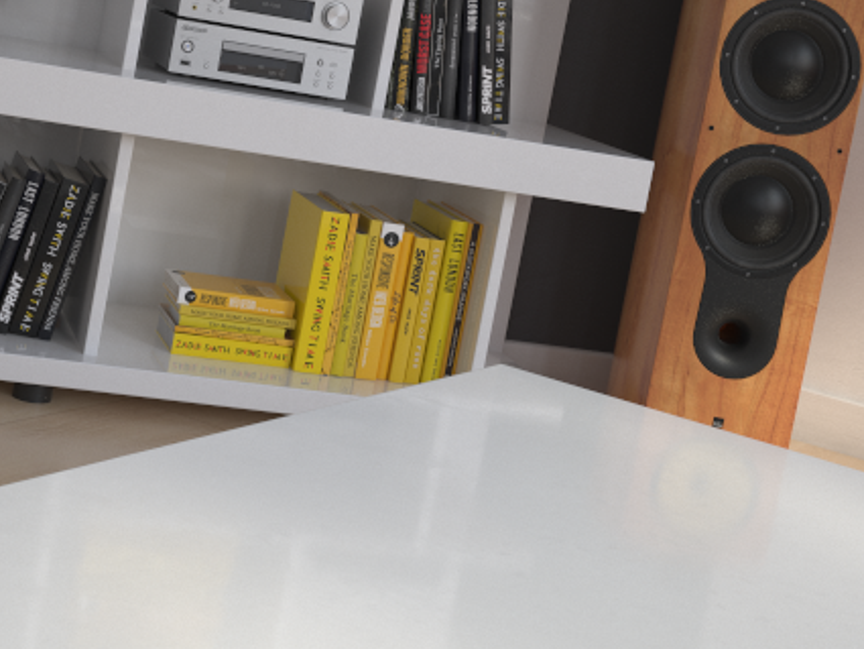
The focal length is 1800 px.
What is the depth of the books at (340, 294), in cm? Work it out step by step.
Edges: (329, 193), (331, 374)
True span ~ 29.0 cm
Apparent span = sqrt((331 - 329)**2 + (374 - 193)**2) = 181 px
Depth = focal length * true span / apparent span = 1800 * 29.0 / 181 = 288.4 cm
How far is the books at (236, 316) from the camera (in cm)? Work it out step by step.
Edges: (162, 307), (290, 328)
True span ~ 20.6 cm
Apparent span = sqrt((290 - 162)**2 + (328 - 307)**2) = 130 px
Depth = focal length * true span / apparent span = 1800 * 20.6 / 130 = 285.2 cm
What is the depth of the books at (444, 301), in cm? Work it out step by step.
Edges: (434, 202), (444, 376)
True span ~ 28.4 cm
Apparent span = sqrt((444 - 434)**2 + (376 - 202)**2) = 174 px
Depth = focal length * true span / apparent span = 1800 * 28.4 / 174 = 293.8 cm
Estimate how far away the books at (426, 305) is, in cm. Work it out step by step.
Edges: (432, 231), (418, 382)
True span ~ 24.6 cm
Apparent span = sqrt((432 - 418)**2 + (382 - 231)**2) = 152 px
Depth = focal length * true span / apparent span = 1800 * 24.6 / 152 = 291.3 cm
